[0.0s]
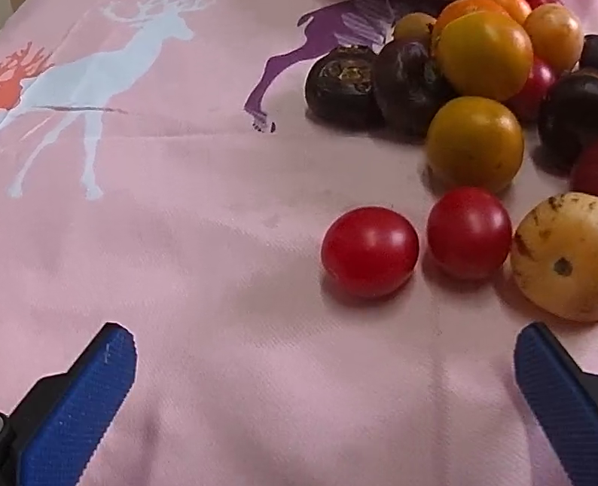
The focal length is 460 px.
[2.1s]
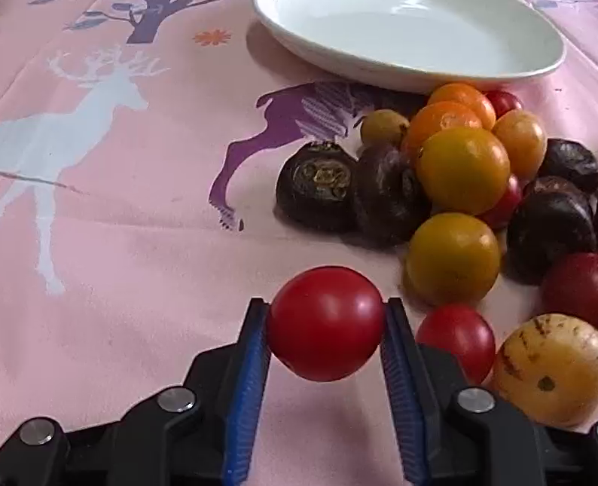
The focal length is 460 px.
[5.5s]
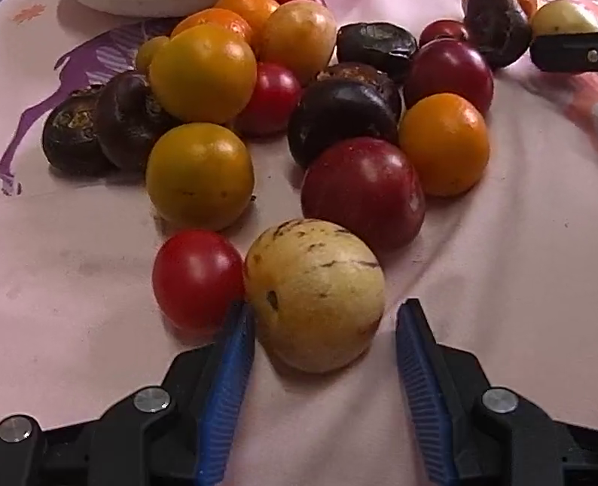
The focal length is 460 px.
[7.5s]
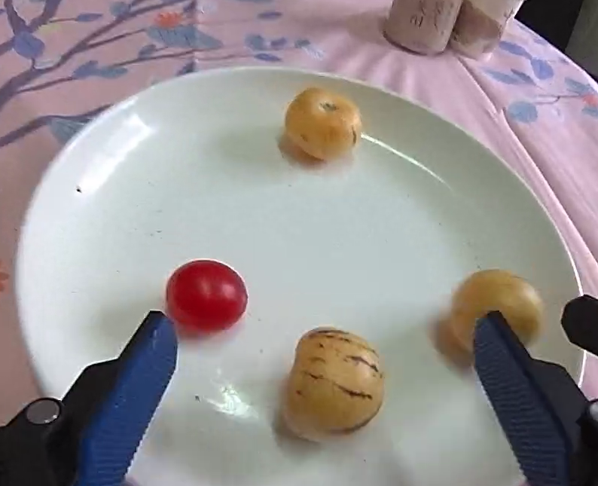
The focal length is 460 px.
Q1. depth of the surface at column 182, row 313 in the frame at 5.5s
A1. 127 mm.

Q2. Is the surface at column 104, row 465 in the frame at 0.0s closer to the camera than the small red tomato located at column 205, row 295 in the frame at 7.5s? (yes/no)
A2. Yes.

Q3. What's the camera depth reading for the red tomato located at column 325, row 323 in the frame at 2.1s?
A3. 105 mm.

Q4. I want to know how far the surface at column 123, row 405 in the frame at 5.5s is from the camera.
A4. 76 mm.

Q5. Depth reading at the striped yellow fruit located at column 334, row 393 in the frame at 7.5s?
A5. 140 mm.

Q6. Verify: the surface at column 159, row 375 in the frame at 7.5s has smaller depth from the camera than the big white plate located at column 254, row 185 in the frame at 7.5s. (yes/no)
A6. Yes.

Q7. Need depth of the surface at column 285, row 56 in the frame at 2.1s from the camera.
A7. 323 mm.

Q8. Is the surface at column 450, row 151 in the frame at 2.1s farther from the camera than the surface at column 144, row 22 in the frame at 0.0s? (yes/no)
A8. No.

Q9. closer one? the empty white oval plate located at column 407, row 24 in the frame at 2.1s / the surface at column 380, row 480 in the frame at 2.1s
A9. The surface at column 380, row 480 in the frame at 2.1s.

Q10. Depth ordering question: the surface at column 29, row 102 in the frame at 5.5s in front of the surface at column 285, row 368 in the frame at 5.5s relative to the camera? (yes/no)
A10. No.

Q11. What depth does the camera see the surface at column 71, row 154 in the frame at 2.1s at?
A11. 239 mm.

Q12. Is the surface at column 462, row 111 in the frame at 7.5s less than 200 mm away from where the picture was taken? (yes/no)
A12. No.

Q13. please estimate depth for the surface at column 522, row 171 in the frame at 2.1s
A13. 210 mm.

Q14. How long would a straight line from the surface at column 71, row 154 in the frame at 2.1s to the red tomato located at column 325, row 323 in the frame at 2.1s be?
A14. 202 mm.

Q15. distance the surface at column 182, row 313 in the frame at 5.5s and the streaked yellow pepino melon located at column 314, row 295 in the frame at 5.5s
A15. 41 mm.

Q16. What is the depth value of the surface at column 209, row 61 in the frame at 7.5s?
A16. 334 mm.

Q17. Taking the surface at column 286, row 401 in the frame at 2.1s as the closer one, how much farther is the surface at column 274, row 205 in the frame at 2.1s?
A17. 69 mm.

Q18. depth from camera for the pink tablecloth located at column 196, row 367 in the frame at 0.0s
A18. 143 mm.

